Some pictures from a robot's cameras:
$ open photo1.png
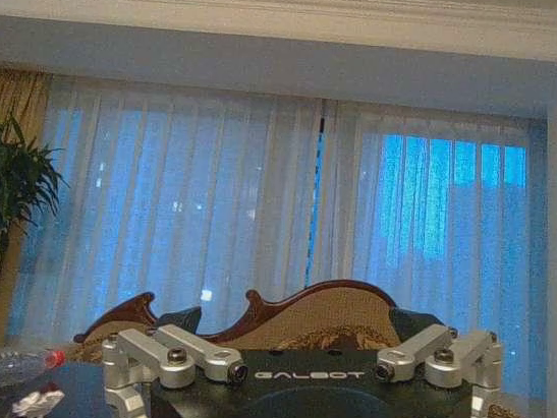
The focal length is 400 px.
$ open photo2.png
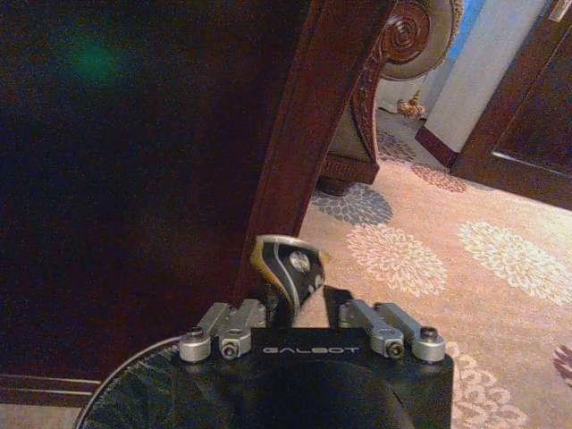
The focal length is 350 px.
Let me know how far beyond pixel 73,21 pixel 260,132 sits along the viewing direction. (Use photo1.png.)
0.78 m
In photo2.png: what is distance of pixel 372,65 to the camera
1.03 m
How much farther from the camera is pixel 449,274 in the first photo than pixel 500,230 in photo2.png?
1.23 m
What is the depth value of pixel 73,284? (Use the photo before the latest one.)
2.76 m
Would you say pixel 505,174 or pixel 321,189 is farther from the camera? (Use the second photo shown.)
Pixel 505,174
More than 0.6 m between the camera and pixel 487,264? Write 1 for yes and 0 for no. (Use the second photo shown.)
1
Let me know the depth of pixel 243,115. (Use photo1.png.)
2.94 m
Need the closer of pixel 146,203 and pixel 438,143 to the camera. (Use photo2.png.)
Pixel 146,203
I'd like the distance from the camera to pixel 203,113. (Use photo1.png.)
2.95 m
